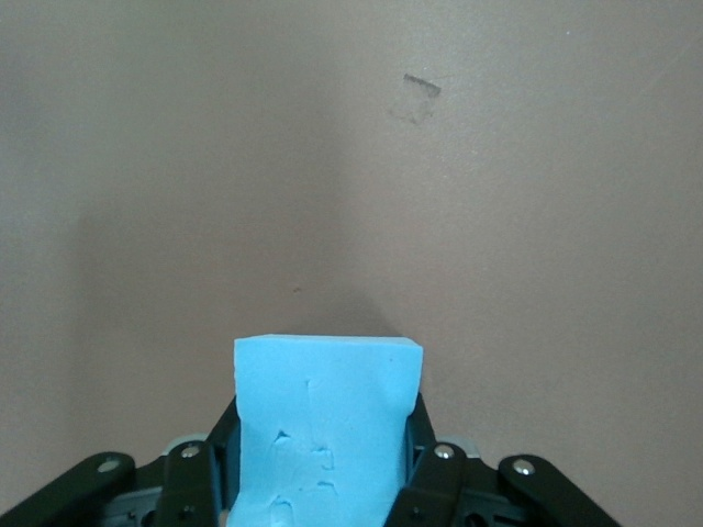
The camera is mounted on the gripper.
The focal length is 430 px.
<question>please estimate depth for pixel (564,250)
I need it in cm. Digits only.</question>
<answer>19.8</answer>
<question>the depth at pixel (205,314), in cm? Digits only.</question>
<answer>19.6</answer>
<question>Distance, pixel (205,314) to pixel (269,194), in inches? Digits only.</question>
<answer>2.5</answer>
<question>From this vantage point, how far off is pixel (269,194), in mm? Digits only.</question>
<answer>207</answer>
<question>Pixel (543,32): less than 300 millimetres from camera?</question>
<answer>Yes</answer>
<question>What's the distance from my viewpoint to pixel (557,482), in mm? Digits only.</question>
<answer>101</answer>
